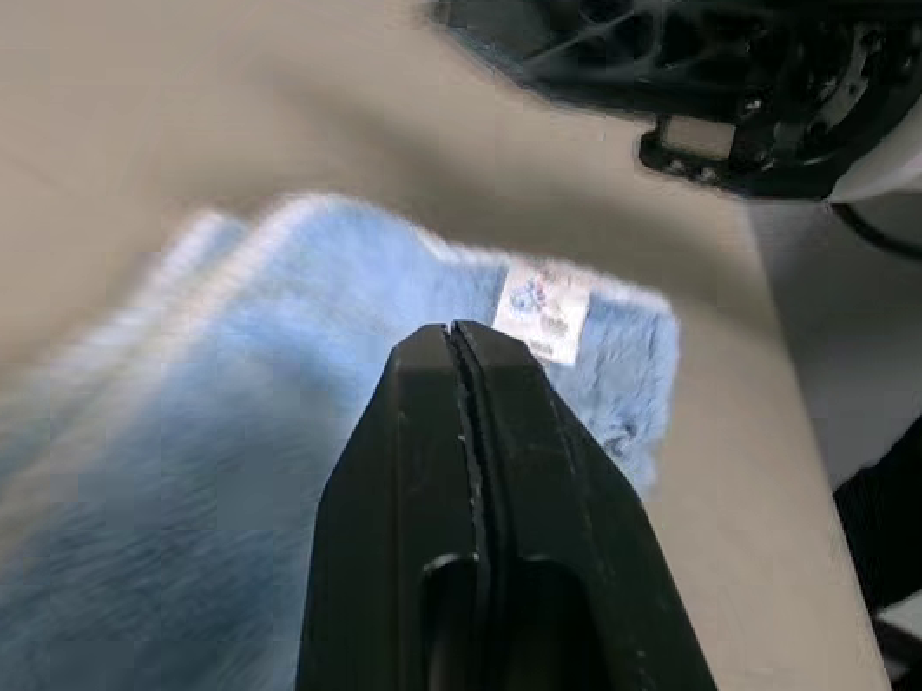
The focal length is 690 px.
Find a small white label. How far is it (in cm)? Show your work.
Position in the image: (544, 301)
Endpoints: (500, 299), (585, 320)
Apparent span = sqrt((585 - 500)^2 + (320 - 299)^2) = 88 px
Physical span ≈ 2.7 cm
Distance from the camera = focal length * physical span / apparent span = 690 * 2.7 / 88 = 21.2 cm
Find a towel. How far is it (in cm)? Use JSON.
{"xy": [108, 540], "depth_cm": 13.1}
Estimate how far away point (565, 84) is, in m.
0.14
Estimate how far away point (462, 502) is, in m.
0.06
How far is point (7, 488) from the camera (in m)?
0.13
